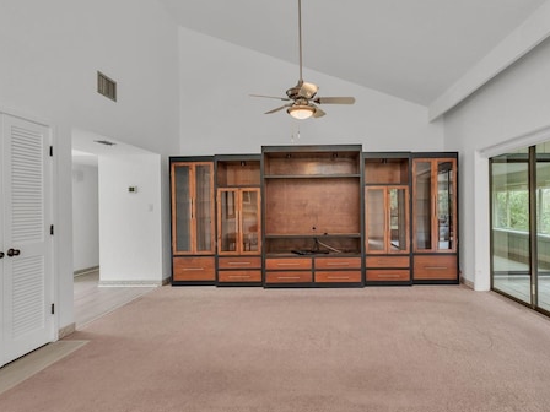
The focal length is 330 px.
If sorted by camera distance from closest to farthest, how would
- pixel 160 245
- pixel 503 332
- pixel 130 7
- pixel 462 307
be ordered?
pixel 503 332 → pixel 462 307 → pixel 130 7 → pixel 160 245

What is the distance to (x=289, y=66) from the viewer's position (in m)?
6.51

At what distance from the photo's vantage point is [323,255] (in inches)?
216

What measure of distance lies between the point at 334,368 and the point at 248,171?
421cm

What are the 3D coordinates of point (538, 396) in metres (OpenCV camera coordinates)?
(1.87, 1.36, 2.06)

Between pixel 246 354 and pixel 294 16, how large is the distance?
4.70 metres

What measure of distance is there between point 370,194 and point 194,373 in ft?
12.9

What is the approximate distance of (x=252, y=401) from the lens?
2.32m

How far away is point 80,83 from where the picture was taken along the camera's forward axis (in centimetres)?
407

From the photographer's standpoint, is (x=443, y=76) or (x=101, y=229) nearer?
(x=443, y=76)

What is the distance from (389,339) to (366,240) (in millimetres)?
2426

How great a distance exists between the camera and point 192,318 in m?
4.25

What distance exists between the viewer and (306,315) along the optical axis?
4.09 metres

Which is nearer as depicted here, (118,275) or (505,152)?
(505,152)

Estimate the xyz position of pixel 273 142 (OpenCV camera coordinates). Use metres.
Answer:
(0.01, -1.24, 6.50)

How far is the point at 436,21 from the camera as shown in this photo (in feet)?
12.1

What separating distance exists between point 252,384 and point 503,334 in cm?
264

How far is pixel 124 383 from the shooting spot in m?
2.74

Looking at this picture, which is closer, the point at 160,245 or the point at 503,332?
the point at 503,332

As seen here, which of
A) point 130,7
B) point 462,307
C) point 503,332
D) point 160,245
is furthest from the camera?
point 160,245

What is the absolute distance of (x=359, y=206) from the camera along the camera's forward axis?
232 inches

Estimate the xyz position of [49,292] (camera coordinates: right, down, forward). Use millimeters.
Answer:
(-2257, 888, 3676)

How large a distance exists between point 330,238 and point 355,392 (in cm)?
387
